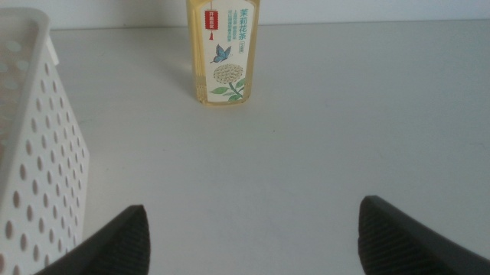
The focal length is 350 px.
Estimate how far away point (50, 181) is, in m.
0.209
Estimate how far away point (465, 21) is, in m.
0.502
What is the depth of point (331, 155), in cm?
34.0
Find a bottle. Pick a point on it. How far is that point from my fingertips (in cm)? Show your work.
Where the fingertips would meet: pixel (256, 227), depth ≈ 11.9 cm
Bottle: pixel (223, 19), depth ≈ 28.4 cm
Ahead = object depth − fingertip depth = 28.4 − 11.9 = 16.5 cm
Right of the fingertips ≈ -2.1 cm
Down from the fingertips ≈ -12.8 cm
Total distance = √(ahead² + right² + down²) = √(16.5² + (-2.1)² + (-12.8)²) = 21.0 cm
